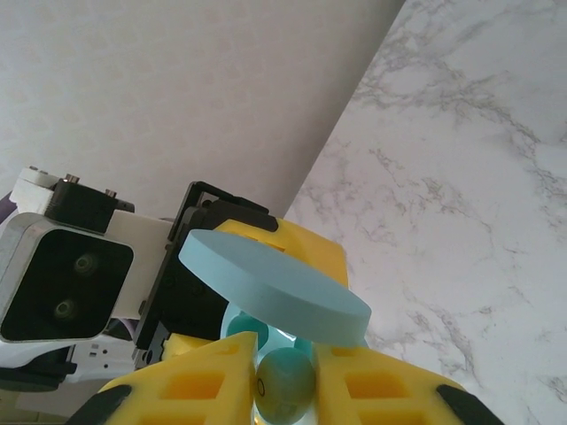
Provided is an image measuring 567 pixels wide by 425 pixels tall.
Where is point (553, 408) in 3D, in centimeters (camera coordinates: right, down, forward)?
(24.0, 17.2, 31.0)

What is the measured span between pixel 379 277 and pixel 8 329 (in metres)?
0.465

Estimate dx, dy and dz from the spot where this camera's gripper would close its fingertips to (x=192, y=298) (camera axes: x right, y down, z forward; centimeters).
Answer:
(-4.4, 0.5, 7.4)

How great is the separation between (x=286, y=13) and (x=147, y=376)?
2.409ft

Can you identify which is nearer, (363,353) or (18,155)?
(363,353)

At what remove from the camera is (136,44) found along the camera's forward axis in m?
0.590

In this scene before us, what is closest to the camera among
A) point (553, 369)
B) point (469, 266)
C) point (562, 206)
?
point (553, 369)

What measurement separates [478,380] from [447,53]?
0.467m

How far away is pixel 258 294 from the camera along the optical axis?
0.074 metres

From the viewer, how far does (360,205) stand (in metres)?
0.599

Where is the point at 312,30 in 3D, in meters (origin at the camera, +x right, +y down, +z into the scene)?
(0.058, -0.372, 0.700)

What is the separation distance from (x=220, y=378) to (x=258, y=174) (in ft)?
2.399

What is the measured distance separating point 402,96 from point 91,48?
523 millimetres

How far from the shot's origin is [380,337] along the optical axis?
480mm

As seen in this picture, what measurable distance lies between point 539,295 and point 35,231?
41.4 centimetres

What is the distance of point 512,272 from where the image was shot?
0.370m

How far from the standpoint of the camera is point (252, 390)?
0.080 meters

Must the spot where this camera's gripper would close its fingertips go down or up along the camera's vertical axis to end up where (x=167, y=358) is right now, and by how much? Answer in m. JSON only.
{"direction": "down", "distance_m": 0.022}

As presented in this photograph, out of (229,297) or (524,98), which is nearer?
(229,297)

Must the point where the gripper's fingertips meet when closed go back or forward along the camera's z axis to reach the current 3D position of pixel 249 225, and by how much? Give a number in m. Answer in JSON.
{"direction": "forward", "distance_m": 0.047}

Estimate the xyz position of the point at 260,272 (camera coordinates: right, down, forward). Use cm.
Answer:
(-0.5, 1.3, 8.0)

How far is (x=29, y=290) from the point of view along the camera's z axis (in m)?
0.119

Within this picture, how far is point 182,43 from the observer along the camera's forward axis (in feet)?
2.025

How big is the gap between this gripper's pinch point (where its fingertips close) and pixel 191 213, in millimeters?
86

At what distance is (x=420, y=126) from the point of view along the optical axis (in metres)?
0.543

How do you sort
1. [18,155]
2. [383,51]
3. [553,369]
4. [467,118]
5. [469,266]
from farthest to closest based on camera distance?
[383,51] → [18,155] → [467,118] → [469,266] → [553,369]
